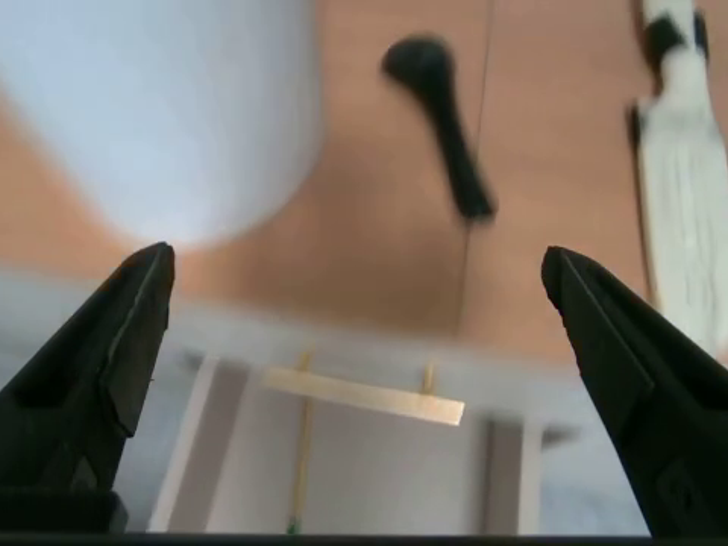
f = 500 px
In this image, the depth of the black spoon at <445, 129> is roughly 28.2 centimeters.
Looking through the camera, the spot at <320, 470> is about 57.9 centimeters away.
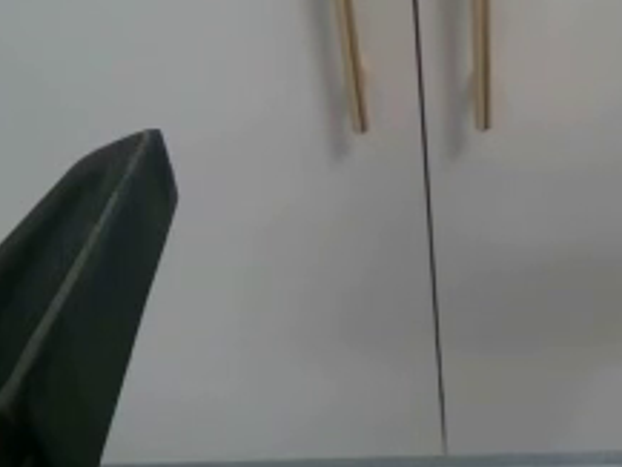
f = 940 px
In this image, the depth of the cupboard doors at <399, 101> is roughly 61.6 centimeters.
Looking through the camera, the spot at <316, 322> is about 79.5 centimeters away.
